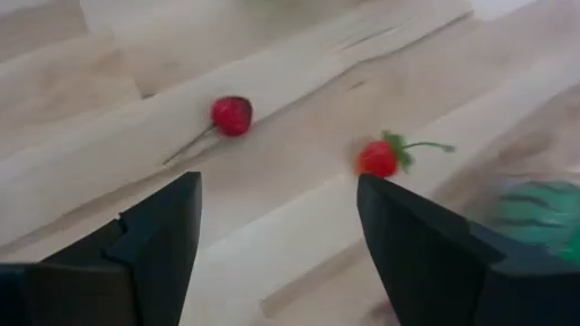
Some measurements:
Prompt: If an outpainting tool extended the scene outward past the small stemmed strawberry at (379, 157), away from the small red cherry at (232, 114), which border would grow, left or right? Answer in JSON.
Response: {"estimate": "right"}

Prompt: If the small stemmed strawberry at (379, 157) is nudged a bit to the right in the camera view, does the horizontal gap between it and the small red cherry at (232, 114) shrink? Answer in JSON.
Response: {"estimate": "no"}

